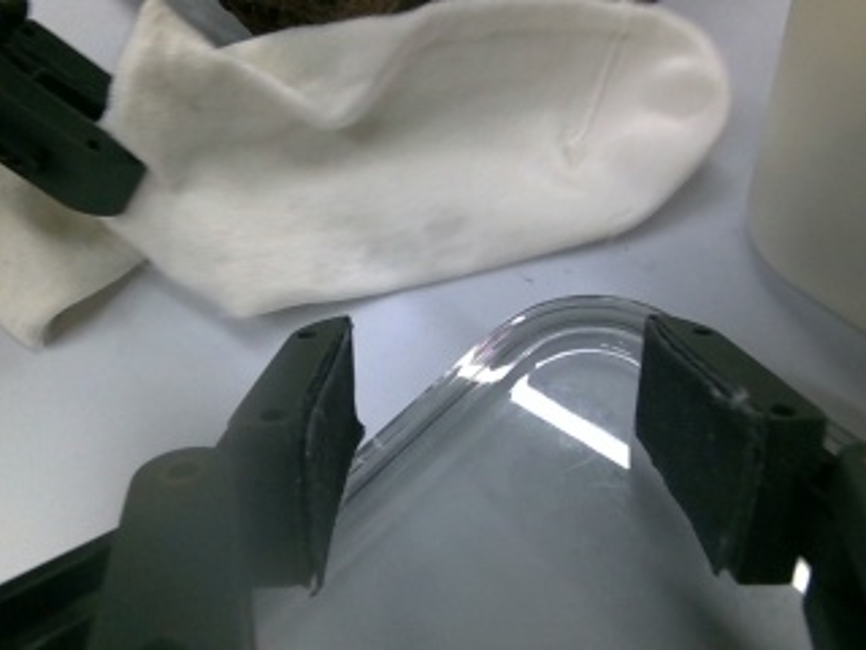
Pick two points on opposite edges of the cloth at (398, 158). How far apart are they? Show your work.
Actual size ≈ 13.9 cm
Edges: (142, 158), (702, 158)
Apparent size = 702 − 142 = 560 px
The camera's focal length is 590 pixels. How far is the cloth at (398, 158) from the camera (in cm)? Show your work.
Distance = focal length × actual size ÷ apparent size = 590 × 13.9 ÷ 560 = 14.6 cm
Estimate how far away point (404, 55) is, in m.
0.14
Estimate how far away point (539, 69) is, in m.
0.15
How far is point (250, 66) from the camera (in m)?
0.14
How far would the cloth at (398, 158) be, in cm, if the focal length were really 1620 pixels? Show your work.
Distance = focal length × actual size ÷ apparent size = 1620 × 13.9 ÷ 560 = 40.2 cm
